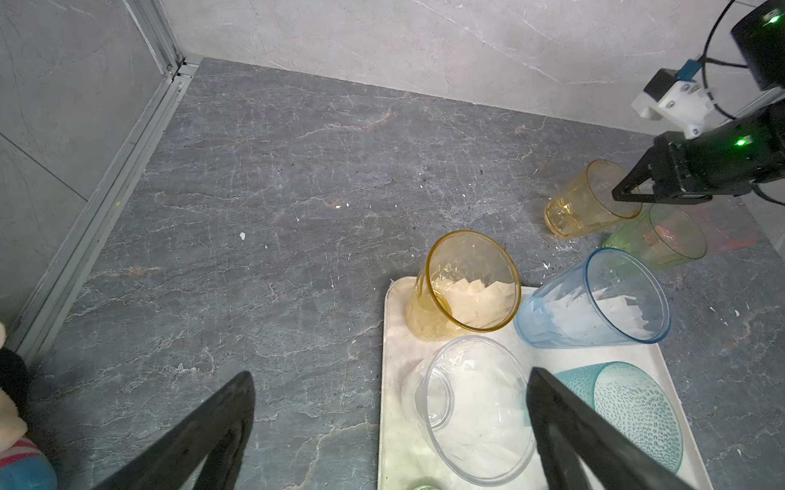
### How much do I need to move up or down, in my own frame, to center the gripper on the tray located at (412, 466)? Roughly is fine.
24cm down

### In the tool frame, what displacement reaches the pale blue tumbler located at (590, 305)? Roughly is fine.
18cm to the right, 7cm down, 13cm forward

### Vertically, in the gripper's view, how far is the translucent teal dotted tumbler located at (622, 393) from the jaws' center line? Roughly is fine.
13cm down

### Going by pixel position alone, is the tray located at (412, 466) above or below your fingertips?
below

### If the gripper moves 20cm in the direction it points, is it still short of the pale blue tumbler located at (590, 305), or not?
no

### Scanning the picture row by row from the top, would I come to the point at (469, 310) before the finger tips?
yes

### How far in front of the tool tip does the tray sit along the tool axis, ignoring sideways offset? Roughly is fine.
9cm

